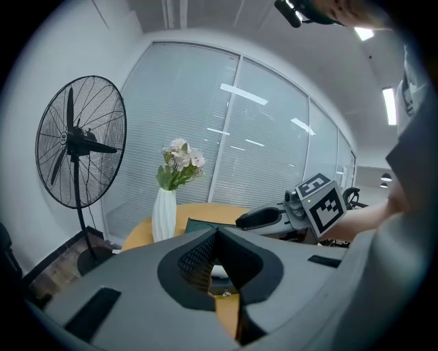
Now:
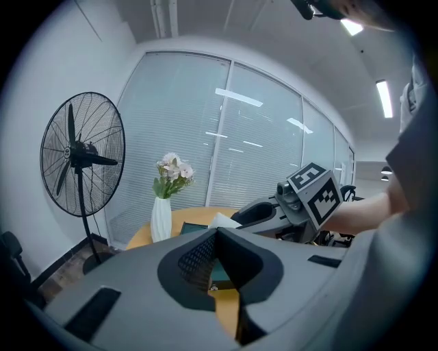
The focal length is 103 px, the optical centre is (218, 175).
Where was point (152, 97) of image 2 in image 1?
[157, 88]
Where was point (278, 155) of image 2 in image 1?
[282, 155]
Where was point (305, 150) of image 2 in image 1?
[309, 153]
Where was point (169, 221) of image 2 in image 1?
[173, 215]
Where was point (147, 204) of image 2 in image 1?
[146, 198]
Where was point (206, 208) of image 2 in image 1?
[209, 204]
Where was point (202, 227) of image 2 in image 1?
[207, 224]
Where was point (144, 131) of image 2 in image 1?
[146, 121]
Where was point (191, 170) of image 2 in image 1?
[202, 159]
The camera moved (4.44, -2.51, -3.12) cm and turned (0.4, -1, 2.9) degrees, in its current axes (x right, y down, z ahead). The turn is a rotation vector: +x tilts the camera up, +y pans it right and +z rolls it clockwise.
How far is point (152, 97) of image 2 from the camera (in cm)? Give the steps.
Same point in image 1: (157, 88)
Lens distortion: too large to triangulate
Depth by eye ~ 75.0 cm
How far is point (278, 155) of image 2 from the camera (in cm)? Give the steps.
Same point in image 1: (282, 155)
Lens distortion: too large to triangulate
Depth by eye ~ 103.7 cm
